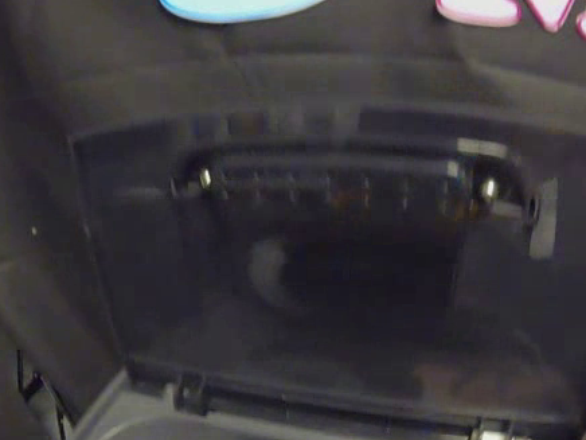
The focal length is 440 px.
Depth-wise, the surface at column 473, row 175 or the surface at column 407, row 319: which comes first?
Answer:
The surface at column 473, row 175.
hey which is further back, the surface at column 117, row 271 or the surface at column 358, row 197
Answer:
The surface at column 117, row 271.
Tell me how far it is between the surface at column 407, row 319 and the surface at column 583, row 413.
Answer:
Roughly 5.7 in.
what is distance of the surface at column 583, row 413 to the camera
Answer:
Roughly 8.4 in.
The surface at column 151, row 195 closer than 14 in to the lens? Return a boolean.
Answer:
True
From the camera, how far is the surface at column 375, row 412?
Answer:
Roughly 10.0 in.
